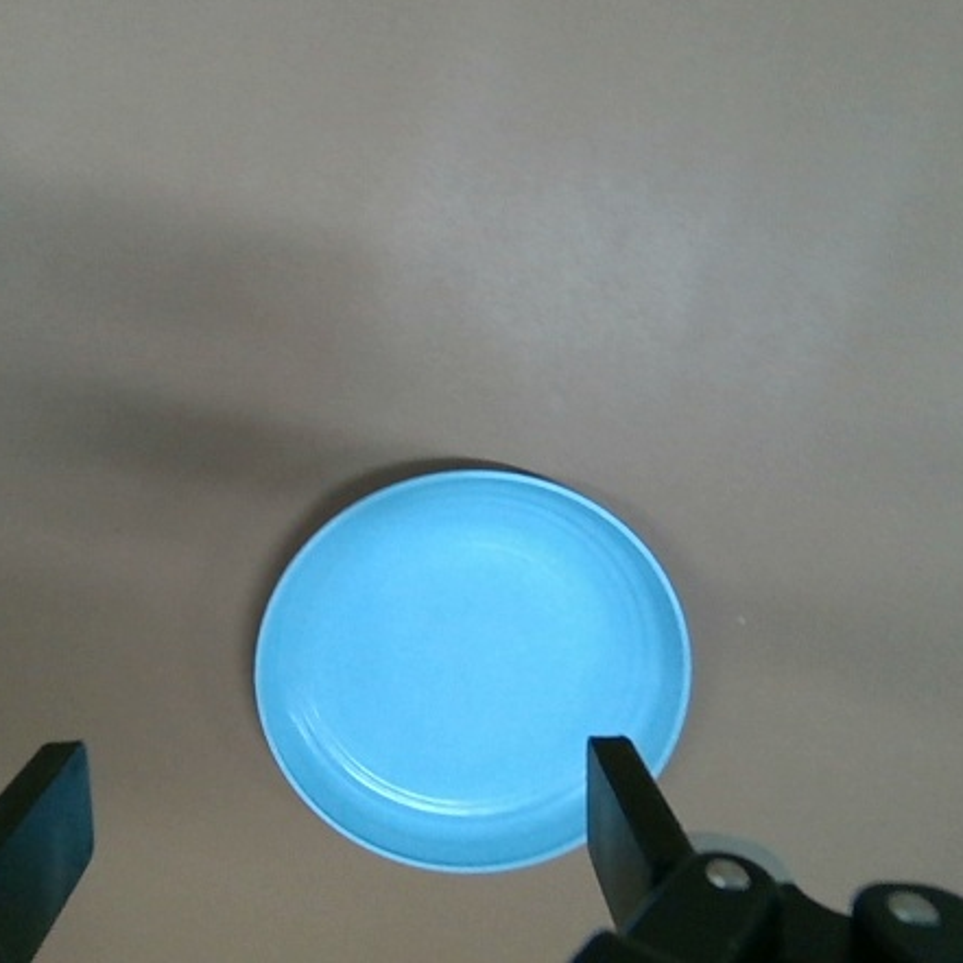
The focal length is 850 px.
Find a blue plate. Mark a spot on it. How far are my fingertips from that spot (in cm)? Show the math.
Where the fingertips would meet: at (340, 750), depth: about 16.4 cm
Blue plate: at (470, 623), depth: about 39.9 cm
Ahead = object depth - fingertip depth = 39.9 - 16.4 = 23.5 cm
Right of the fingertips: about 4.6 cm
Down from the fingertips: about 2.6 cm
Total distance = sqrt(ahead^2 + right^2 + down^2) = sqrt(23.5^2 + 4.6^2 + 2.6^2) = 24.1 cm
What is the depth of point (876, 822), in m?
0.42
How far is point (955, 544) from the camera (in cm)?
39.6
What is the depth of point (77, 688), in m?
0.41
